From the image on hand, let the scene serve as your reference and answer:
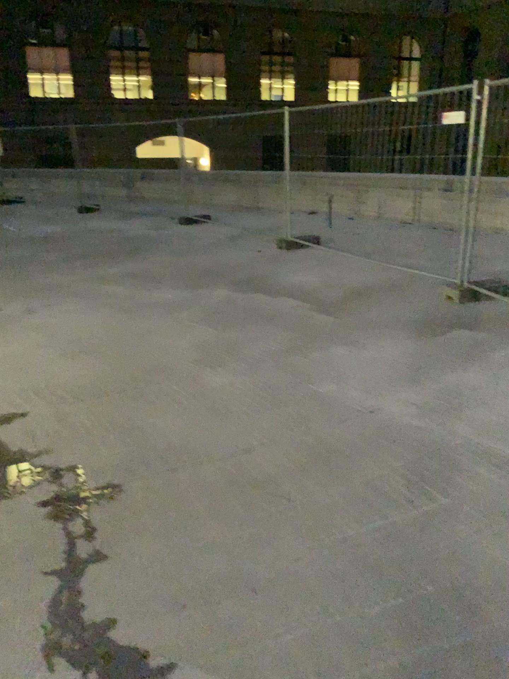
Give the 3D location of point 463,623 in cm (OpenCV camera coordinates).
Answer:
(68, 93, 181)

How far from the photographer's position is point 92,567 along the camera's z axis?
2072mm

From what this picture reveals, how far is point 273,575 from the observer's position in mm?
2021

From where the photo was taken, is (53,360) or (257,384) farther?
(53,360)

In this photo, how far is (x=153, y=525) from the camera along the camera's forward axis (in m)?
2.31

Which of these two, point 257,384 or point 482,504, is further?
point 257,384

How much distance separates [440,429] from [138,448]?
64.0 inches

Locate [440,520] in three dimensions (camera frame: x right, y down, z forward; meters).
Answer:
(0.77, 0.77, 2.32)

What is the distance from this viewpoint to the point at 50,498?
98.1 inches

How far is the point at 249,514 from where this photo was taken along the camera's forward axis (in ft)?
7.76

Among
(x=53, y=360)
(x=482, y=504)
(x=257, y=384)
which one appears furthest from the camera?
(x=53, y=360)

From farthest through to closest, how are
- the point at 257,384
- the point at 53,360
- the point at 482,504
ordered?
the point at 53,360, the point at 257,384, the point at 482,504

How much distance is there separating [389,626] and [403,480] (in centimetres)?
87

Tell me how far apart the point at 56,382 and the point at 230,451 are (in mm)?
1535

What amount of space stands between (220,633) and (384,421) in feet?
5.56

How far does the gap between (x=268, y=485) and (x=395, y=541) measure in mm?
628

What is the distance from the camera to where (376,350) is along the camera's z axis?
14.2ft

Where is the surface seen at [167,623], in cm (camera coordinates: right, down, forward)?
(-28, 94, 183)

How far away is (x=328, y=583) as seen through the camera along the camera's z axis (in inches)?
78.1

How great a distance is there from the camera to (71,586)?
6.51 feet

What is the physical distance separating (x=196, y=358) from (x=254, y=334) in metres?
0.70

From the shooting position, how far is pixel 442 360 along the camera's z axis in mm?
4074

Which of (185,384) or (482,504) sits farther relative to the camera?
(185,384)
